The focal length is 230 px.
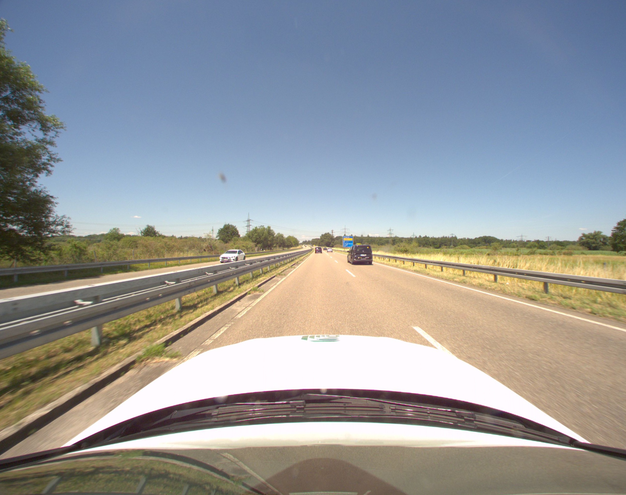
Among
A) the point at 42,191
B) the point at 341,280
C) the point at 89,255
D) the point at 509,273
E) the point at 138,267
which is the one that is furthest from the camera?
the point at 89,255

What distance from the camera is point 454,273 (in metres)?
11.7

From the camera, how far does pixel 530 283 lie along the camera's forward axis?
29.5ft

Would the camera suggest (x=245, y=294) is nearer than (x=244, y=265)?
Yes

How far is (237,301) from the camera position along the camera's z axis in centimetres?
676

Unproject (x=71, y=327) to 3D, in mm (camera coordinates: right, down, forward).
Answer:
(-3111, 1012, 2962)

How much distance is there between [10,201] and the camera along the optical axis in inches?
437

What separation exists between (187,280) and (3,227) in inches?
526

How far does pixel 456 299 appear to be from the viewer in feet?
21.6

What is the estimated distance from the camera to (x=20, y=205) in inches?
455

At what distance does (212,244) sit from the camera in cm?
5413

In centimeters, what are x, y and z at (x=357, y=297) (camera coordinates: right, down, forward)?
(119, 152, 698)

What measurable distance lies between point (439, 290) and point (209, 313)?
23.5 ft

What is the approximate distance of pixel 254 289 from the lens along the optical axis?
8.25 m

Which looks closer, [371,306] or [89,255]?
[371,306]

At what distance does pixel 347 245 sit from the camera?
74546 mm

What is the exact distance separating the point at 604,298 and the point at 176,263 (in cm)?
2544

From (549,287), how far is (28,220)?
2541 cm

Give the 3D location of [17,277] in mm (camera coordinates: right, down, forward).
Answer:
(-13442, 1380, 10481)

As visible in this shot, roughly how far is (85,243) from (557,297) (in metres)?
36.8

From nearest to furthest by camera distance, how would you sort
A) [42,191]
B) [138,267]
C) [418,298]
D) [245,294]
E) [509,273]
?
[418,298] < [245,294] < [509,273] < [42,191] < [138,267]

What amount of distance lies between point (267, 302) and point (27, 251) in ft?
52.8

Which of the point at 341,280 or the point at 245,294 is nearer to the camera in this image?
the point at 245,294
